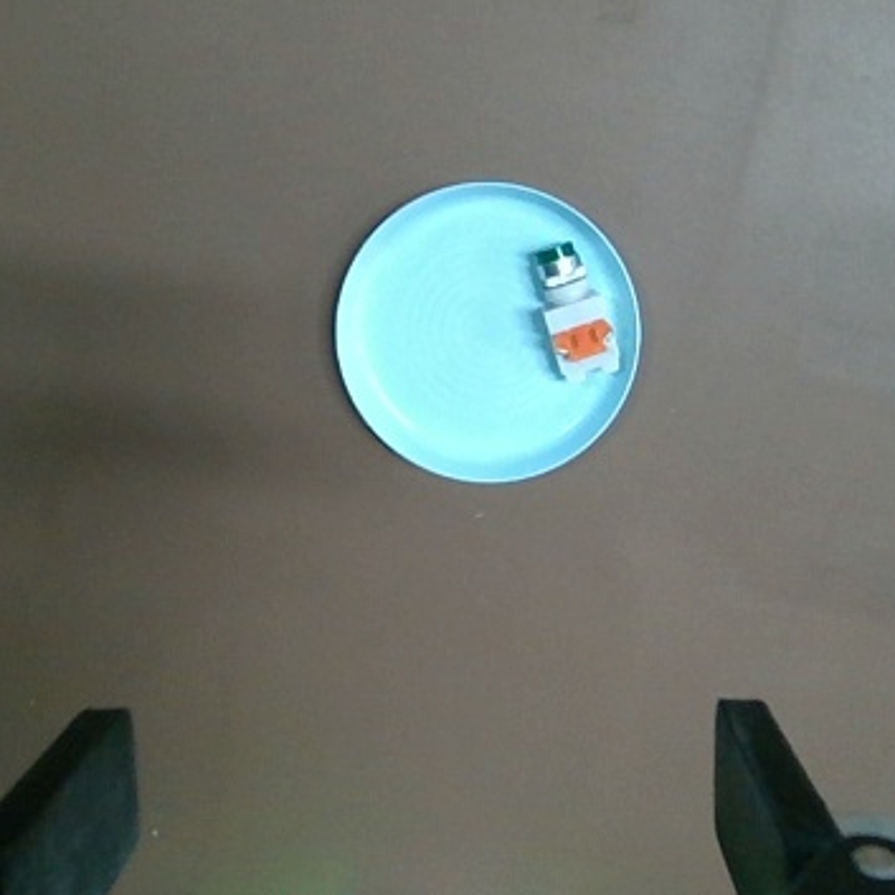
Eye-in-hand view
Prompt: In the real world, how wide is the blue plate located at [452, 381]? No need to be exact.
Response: 18 cm

